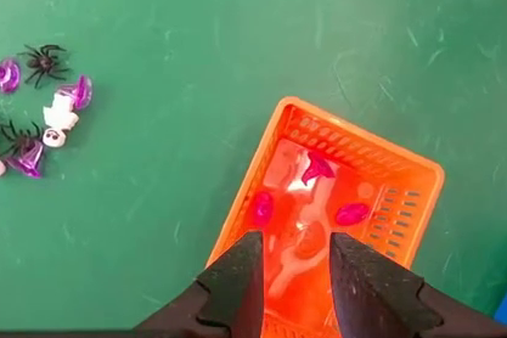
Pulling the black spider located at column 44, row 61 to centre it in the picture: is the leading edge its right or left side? right
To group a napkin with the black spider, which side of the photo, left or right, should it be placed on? left
